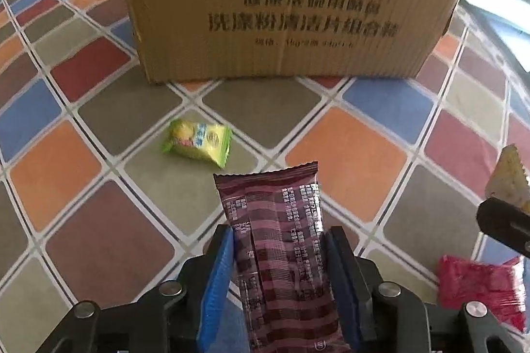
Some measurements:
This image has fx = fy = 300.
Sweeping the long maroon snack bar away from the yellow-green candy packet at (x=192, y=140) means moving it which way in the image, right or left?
Right
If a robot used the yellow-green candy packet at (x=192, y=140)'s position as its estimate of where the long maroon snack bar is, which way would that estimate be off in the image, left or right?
Left
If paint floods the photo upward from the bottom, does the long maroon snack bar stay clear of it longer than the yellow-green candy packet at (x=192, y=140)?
No
